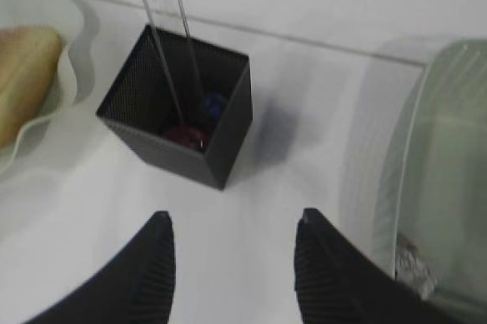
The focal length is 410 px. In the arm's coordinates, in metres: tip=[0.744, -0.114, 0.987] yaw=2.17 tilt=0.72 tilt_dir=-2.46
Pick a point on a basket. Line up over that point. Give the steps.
Basket: pixel (456, 185)
Spot straight below the gripper: (248, 243)
Gap right in the picture ≈ 0.164 m
Gap up in the picture ≈ 0.042 m
Picture right, in the arm's axes = (cos(yaw), sin(yaw)) = (cos(2.17), sin(2.17)) = (-0.564, 0.826)
Picture up, in the arm's axes = (-sin(yaw), cos(yaw)) = (-0.826, -0.564)
Move = gap right · picture right + gap up · picture up = 0.164 · (-0.564, 0.826) + 0.042 · (-0.826, -0.564) = (-0.127, 0.112) m
Goal = tip + move = (0.744, -0.114) + (-0.127, 0.112) = (0.617, -0.002) m
Length of the move = √((-0.127)² + 0.112²) = 0.169 m
Lined up before moving (within 0.02 m)? 0.169 ≥ 0.02, so no
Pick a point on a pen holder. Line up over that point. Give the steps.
Pen holder: pixel (181, 110)
Spot straight below the gripper: (248, 243)
Gap right in the picture ≈ -0.053 m
Gap up in the picture ≈ 0.108 m
Picture right, in the arm's axes = (cos(yaw), sin(yaw)) = (cos(2.17), sin(2.17)) = (-0.564, 0.826)
Picture up, in the arm's axes = (-sin(yaw), cos(yaw)) = (-0.826, -0.564)
Move = gap right · picture right + gap up · picture up = -0.053 · (-0.564, 0.826) + 0.108 · (-0.826, -0.564) = (-0.059, -0.105) m
Goal = tip + move = (0.744, -0.114) + (-0.059, -0.105) = (0.685, -0.219) m
Length of the move = √((-0.059)² + (-0.105)²) = 0.120 m
Lined up before moving (within 0.02 m)? 0.120 ≥ 0.02, so no
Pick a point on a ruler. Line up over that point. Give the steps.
Ruler: pixel (166, 17)
Spot straight below the gripper: (248, 243)
Gap right in the picture ≈ -0.045 m
Gap up in the picture ≈ 0.134 m
Picture right, in the arm's axes = (cos(yaw), sin(yaw)) = (cos(2.17), sin(2.17)) = (-0.564, 0.826)
Picture up, in the arm's axes = (-sin(yaw), cos(yaw)) = (-0.826, -0.564)
Move = gap right · picture right + gap up · picture up = -0.045 · (-0.564, 0.826) + 0.134 · (-0.826, -0.564) = (-0.085, -0.113) m
Goal = tip + move = (0.744, -0.114) + (-0.085, -0.113) = (0.659, -0.227) m
Length of the move = √((-0.085)² + (-0.113)²) = 0.141 m
Lined up before moving (within 0.02 m)? 0.141 ≥ 0.02, so no
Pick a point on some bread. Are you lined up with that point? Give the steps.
Bread: pixel (10, 82)
Spot straight below the gripper: (248, 243)
Gap right in the picture ≈ -0.179 m
Gap up in the picture ≈ 0.122 m
Picture right, in the arm's axes = (cos(yaw), sin(yaw)) = (cos(2.17), sin(2.17)) = (-0.564, 0.826)
Picture up, in the arm's axes = (-sin(yaw), cos(yaw)) = (-0.826, -0.564)
Move = gap right · picture right + gap up · picture up = -0.179 · (-0.564, 0.826) + 0.122 · (-0.826, -0.564) = (0.000, -0.217) m
Goal = tip + move = (0.744, -0.114) + (0.000, -0.217) = (0.744, -0.331) m
Length of the move = √(0.000² + (-0.217)²) = 0.217 m
Lined up (within 0.02 m)? 0.217 ≥ 0.02, so no
